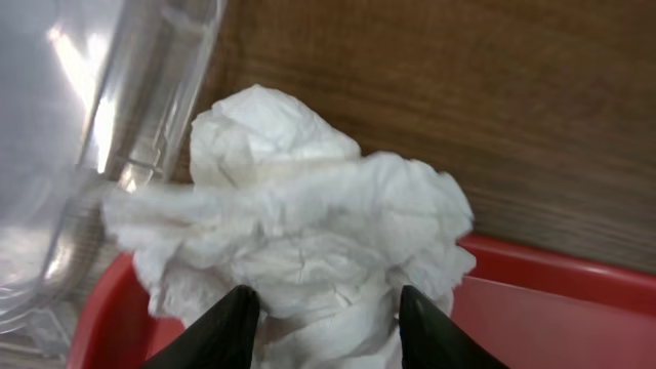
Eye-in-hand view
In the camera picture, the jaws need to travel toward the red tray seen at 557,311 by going down.
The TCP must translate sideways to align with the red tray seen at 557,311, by 84 mm to the right.
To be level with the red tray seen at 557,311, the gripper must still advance 17 mm.
